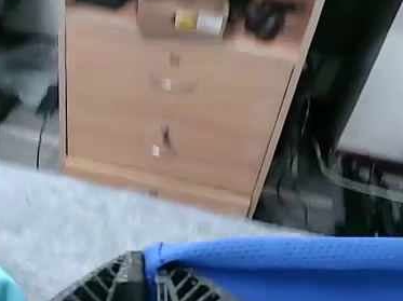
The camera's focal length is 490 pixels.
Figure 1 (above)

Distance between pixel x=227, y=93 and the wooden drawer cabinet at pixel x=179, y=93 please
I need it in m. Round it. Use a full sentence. The distance of pixel x=227, y=93 from the wooden drawer cabinet at pixel x=179, y=93 is about 0.1 m.
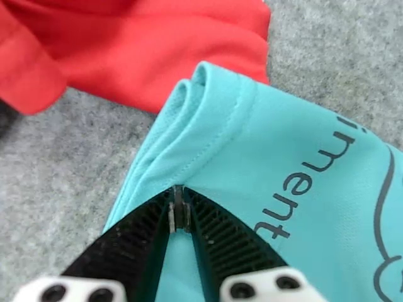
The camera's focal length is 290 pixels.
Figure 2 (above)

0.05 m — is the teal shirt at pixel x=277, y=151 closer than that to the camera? nope
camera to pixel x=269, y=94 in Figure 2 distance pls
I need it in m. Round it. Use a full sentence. The z-distance from the camera to pixel x=269, y=94 in Figure 2 is 0.1 m.
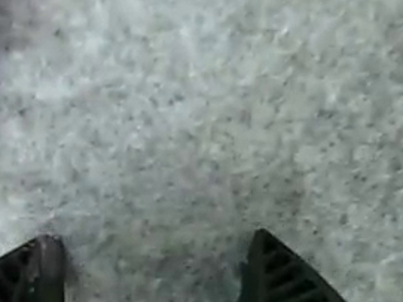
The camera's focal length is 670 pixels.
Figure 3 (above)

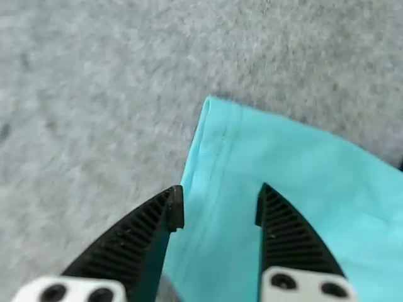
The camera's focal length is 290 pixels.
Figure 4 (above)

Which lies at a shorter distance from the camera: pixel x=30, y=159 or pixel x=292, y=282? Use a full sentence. Looking at pixel x=30, y=159 and pixel x=292, y=282, the camera sits closer to pixel x=292, y=282.
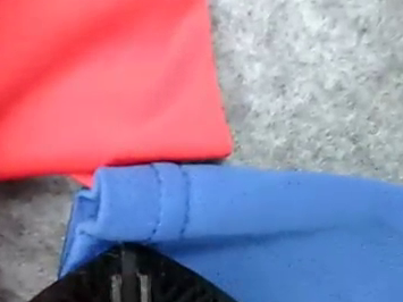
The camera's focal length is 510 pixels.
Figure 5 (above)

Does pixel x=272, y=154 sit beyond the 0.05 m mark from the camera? yep
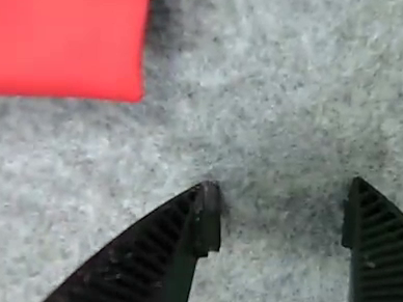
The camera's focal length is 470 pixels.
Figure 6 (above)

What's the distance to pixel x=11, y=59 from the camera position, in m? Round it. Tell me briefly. The camera is separated from pixel x=11, y=59 by 0.1 m.
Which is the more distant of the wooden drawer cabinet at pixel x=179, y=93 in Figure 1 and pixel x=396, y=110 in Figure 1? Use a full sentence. Comparing pixel x=396, y=110 in Figure 1 and the wooden drawer cabinet at pixel x=179, y=93 in Figure 1, the more distant object is pixel x=396, y=110 in Figure 1.
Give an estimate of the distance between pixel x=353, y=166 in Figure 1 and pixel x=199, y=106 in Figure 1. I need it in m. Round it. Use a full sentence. Pixel x=353, y=166 in Figure 1 and pixel x=199, y=106 in Figure 1 are 0.8 m apart.
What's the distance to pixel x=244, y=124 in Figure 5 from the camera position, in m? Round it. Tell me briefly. The camera depth at pixel x=244, y=124 in Figure 5 is 0.1 m.
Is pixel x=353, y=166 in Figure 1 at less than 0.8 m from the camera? nope
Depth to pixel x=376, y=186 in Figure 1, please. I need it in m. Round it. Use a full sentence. From where the picture was taken, pixel x=376, y=186 in Figure 1 is about 1.5 m away.
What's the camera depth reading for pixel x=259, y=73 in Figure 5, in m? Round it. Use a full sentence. Pixel x=259, y=73 in Figure 5 has a depth from the camera of 0.1 m.
